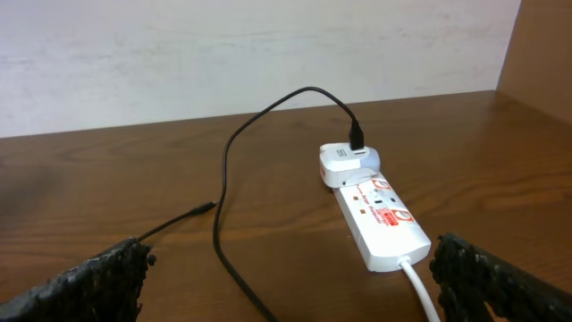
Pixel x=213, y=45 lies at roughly 52.8 cm from the camera.
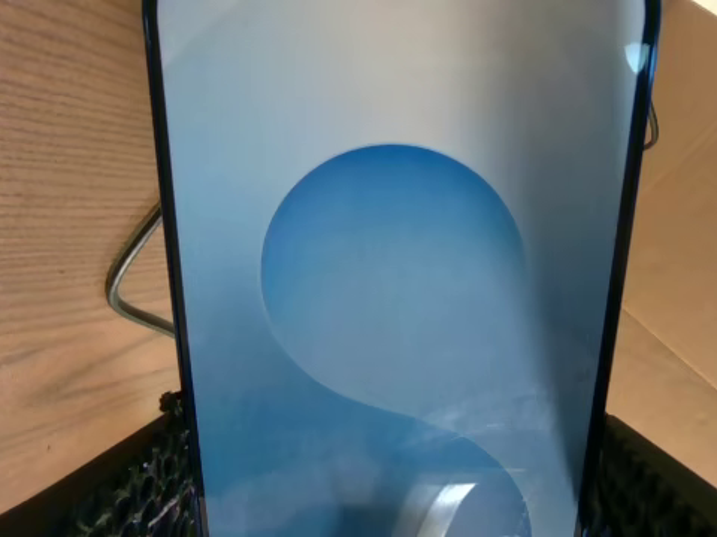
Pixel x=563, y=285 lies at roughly 7.6 cm from the camera.
